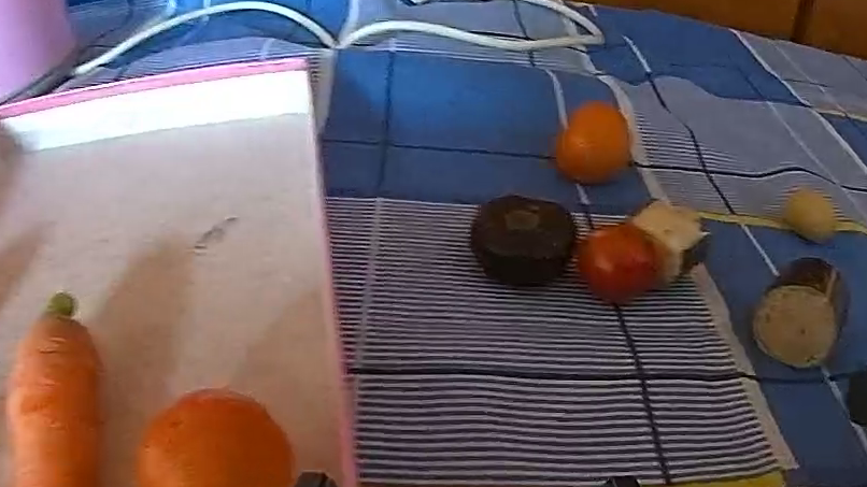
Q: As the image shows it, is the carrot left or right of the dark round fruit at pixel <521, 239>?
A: Left
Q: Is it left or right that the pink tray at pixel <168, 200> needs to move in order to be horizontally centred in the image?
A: Right
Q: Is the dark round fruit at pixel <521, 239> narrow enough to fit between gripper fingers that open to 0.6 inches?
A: Nope
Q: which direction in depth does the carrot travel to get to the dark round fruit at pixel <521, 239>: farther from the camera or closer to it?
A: Farther
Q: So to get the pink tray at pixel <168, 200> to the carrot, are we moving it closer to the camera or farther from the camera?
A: Closer
